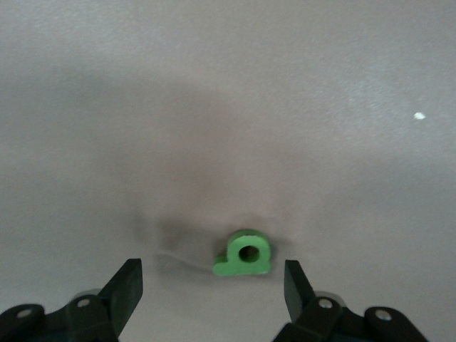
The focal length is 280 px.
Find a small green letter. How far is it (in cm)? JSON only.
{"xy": [244, 254], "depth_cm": 15.9}
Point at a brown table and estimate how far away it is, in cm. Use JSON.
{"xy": [228, 85], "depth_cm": 13.7}
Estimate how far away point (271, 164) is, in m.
0.146
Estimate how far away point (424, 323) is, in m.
0.169
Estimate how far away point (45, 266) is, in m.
0.165
